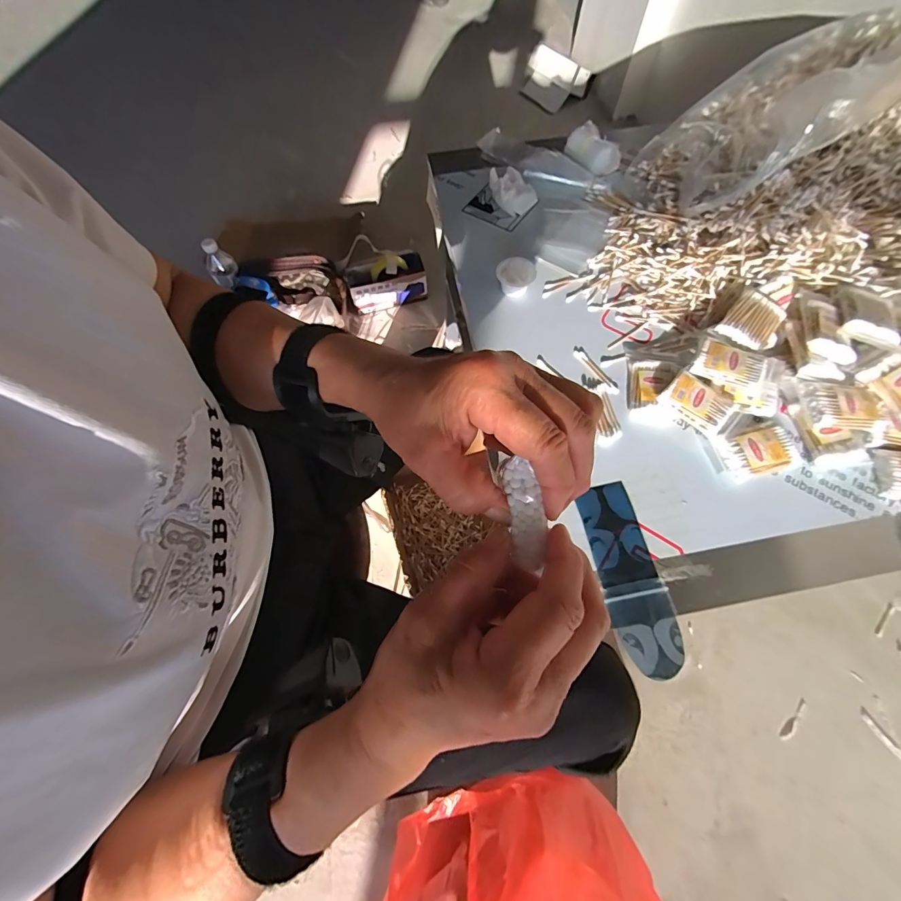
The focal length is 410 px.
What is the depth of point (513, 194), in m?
0.623
